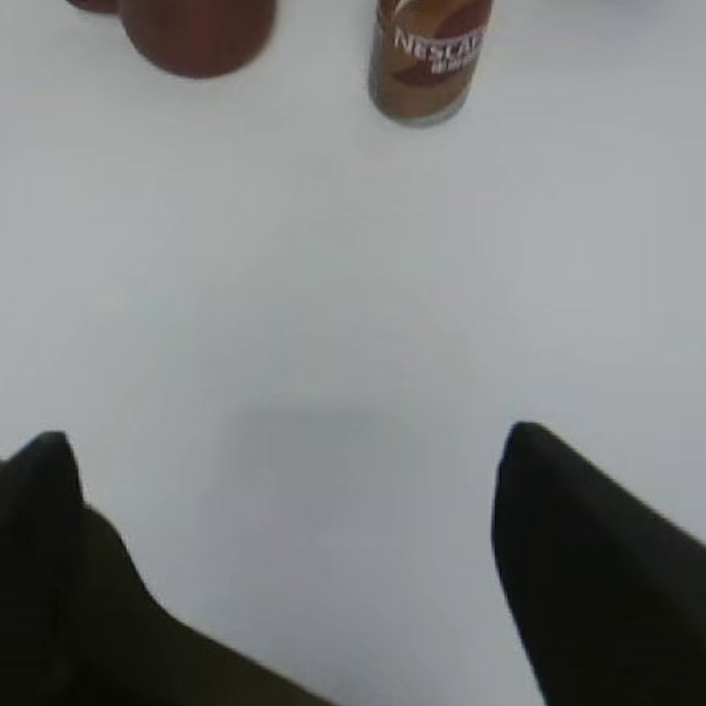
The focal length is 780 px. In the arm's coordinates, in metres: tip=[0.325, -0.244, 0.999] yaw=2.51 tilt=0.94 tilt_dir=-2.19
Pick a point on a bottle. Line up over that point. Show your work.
Bottle: pixel (433, 12)
Where the gripper would land: (291, 660)
Error right in the picture ≈ 0.067 m
Error up in the picture ≈ 0.264 m
Picture right, in the arm's axes = (cos(yaw), sin(yaw)) = (cos(2.51), sin(2.51)) = (-0.807, 0.590)
Picture up, in the arm's axes = (-sin(yaw), cos(yaw)) = (-0.590, -0.807)
Move = error right × picture right + error up × picture up = 0.067 × (-0.807, 0.590) + 0.264 × (-0.590, -0.807) = (-0.210, -0.174) m
New position = tip + move = (0.325, -0.244) + (-0.210, -0.174) = (0.115, -0.418) m
Length of the move = √((-0.210)² + (-0.174)²) = 0.273 m
Lined up already (within 0.02 m)? 0.273 ≥ 0.02, so no
